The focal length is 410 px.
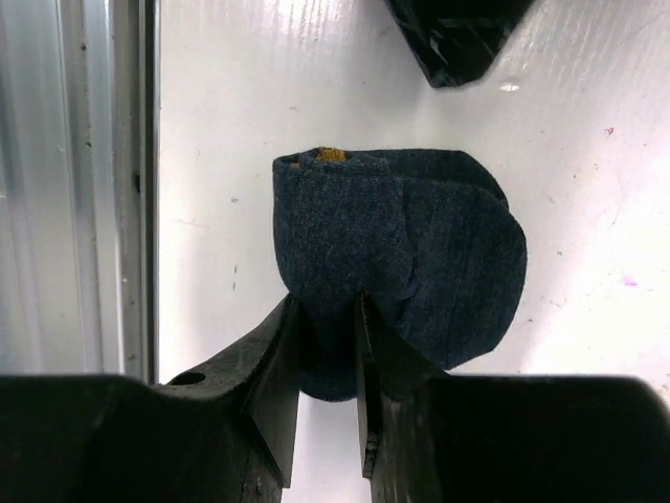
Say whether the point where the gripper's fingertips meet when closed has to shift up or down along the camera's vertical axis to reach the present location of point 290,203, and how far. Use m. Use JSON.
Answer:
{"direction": "up", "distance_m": 0.032}

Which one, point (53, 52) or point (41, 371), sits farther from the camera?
point (41, 371)

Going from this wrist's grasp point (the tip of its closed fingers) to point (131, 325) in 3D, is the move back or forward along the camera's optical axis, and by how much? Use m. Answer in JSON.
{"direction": "forward", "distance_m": 0.037}

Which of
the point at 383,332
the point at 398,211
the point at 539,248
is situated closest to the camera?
the point at 383,332

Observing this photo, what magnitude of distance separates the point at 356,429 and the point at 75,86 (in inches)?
7.20

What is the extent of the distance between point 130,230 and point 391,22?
5.03 inches

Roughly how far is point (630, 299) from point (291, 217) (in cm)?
13.1

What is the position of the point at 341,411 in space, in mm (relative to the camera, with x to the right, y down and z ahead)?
(-1, 74, 189)

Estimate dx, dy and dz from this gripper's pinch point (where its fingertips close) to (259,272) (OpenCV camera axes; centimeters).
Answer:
(-2.9, -0.9, 2.0)

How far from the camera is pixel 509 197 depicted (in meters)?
0.147

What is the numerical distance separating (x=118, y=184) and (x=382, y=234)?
0.356 ft

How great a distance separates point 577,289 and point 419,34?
0.119 metres

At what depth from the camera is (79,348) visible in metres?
0.192

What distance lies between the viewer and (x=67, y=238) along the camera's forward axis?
171 mm

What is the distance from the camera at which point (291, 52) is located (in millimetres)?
138

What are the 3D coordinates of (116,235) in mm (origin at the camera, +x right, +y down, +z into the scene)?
(-94, -6, 169)

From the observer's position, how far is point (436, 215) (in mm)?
139

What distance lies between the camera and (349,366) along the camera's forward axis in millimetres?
142

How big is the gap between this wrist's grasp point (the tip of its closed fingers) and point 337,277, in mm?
21

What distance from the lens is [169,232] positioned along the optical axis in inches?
6.57

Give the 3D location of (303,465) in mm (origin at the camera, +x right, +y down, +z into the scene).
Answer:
(-20, 108, 204)

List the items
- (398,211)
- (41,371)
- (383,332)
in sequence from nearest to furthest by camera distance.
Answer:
(383,332) < (398,211) < (41,371)

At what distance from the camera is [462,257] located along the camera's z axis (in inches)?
5.71

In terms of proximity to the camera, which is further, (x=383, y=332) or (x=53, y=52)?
(x=53, y=52)

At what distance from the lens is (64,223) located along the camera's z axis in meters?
0.169

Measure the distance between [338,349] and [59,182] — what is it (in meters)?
0.130
